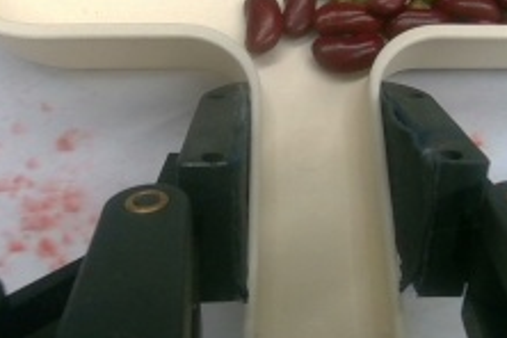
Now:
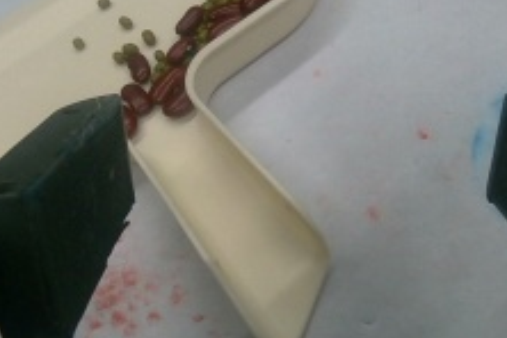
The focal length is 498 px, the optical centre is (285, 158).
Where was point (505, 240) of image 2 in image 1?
out of view
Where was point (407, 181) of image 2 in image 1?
hidden
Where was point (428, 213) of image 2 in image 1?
hidden
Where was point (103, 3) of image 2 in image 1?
out of view
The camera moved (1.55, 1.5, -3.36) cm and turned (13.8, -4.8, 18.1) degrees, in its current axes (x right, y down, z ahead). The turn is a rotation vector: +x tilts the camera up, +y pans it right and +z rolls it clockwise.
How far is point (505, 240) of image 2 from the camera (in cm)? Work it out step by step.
Same point in image 1: out of view, so can't triangulate
Depth ≈ 13.1 cm
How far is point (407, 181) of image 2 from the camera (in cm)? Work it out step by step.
Same point in image 1: hidden, so can't triangulate
Depth ≈ 14.4 cm
